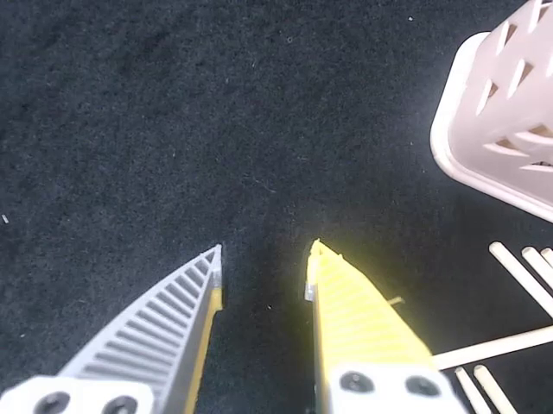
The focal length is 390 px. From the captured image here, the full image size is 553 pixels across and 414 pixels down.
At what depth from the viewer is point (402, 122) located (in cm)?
17.0

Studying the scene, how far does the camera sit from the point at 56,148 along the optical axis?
14.8 cm

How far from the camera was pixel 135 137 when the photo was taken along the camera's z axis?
0.502 feet

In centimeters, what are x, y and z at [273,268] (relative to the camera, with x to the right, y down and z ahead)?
(0.3, 2.7, 15.5)

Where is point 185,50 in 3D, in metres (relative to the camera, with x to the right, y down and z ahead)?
(-0.033, -0.061, 0.160)

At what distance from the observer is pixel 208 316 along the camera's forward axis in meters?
0.114

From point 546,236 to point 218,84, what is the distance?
157mm

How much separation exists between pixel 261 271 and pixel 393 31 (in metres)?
0.120

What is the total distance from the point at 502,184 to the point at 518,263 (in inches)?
1.36

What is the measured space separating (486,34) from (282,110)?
9.8 centimetres

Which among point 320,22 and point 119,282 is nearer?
point 119,282

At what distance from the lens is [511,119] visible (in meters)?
0.130

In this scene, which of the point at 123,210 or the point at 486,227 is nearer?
the point at 123,210

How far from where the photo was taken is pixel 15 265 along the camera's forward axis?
0.142 m

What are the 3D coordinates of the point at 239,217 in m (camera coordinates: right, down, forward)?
(-0.011, 0.006, 0.155)

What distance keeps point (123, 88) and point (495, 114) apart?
13.6 centimetres

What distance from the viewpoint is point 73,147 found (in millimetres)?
149

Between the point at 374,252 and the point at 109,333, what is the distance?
4.25 inches

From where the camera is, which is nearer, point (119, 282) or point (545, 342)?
point (119, 282)

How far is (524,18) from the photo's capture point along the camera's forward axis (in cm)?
13.7

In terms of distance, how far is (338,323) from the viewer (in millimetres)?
94
